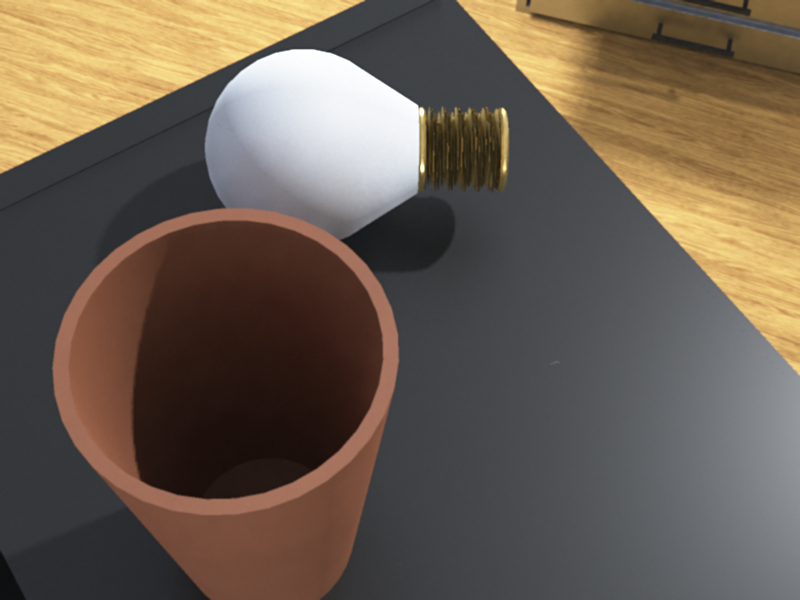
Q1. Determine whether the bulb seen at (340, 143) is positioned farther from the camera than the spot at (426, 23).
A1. no

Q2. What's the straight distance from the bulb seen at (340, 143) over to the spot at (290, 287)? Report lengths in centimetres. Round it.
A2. 8

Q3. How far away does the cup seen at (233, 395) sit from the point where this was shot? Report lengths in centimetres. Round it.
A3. 30

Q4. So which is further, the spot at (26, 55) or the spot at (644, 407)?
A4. spot at (26, 55)

